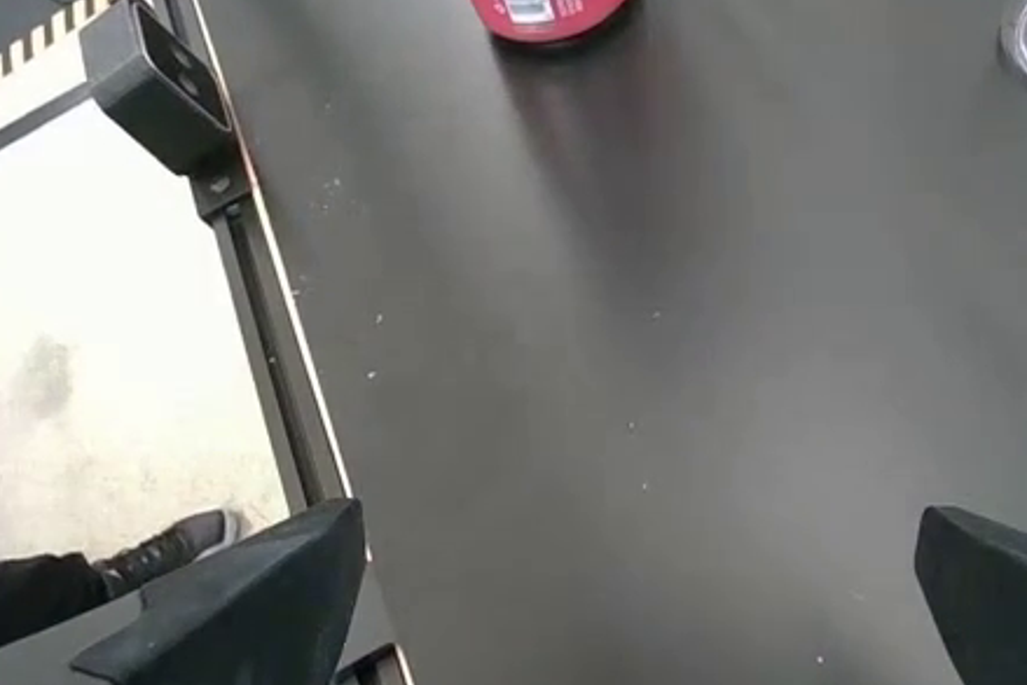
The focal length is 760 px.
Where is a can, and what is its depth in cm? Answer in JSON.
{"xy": [525, 15], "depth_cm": 27.1}
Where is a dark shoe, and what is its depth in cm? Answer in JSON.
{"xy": [202, 531], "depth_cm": 115.7}
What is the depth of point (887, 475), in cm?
20.2
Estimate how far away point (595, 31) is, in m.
0.287
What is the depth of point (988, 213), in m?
0.221
